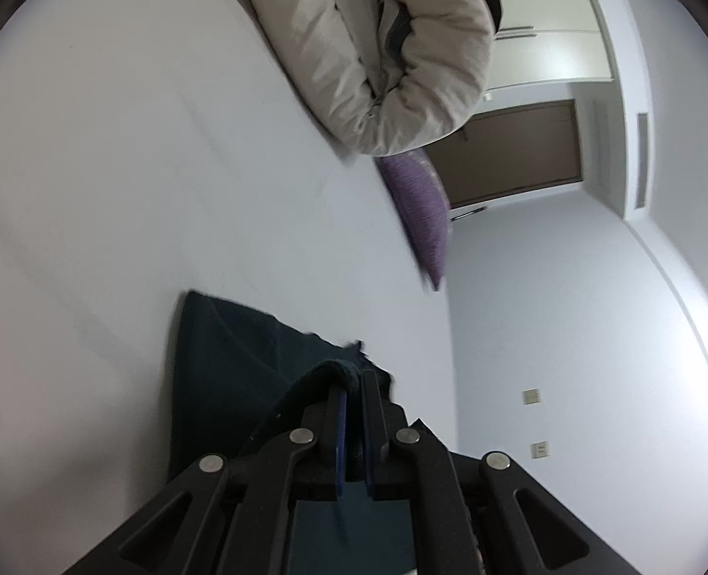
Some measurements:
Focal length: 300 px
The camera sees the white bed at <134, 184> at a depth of 0.136 m.
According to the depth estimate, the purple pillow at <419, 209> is 0.756 m from the camera.
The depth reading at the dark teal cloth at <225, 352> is 0.170 m.
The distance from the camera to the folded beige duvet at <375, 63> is 0.394 m.
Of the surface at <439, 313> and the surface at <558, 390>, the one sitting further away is the surface at <558, 390>.
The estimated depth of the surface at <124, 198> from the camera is 0.129 m.
